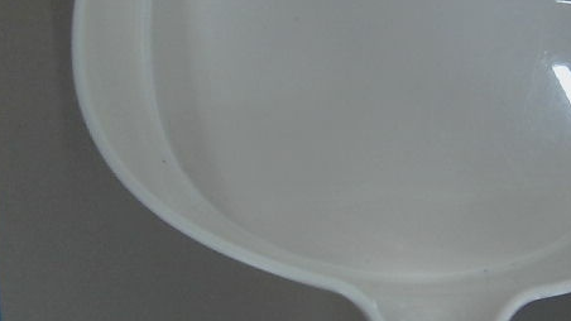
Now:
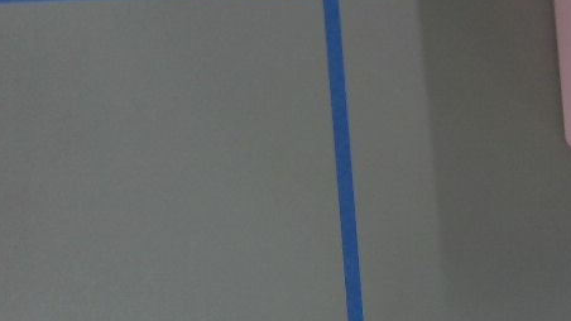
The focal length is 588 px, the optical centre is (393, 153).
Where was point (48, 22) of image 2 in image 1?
out of view
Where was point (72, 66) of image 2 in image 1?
out of view
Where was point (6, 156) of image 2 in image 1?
out of view
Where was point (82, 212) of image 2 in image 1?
out of view
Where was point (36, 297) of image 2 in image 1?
out of view
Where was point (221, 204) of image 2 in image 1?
out of view
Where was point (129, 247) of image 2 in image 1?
out of view
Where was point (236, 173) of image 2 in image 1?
out of view
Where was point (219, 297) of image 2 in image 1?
out of view
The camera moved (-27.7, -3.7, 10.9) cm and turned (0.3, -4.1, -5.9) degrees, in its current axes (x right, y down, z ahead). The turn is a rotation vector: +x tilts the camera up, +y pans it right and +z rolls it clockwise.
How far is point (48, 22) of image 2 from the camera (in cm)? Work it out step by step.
In image 1: out of view, so can't triangulate
Depth ≈ 33.0 cm
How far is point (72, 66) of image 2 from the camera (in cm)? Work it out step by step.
In image 1: out of view, so can't triangulate
Depth ≈ 33.2 cm
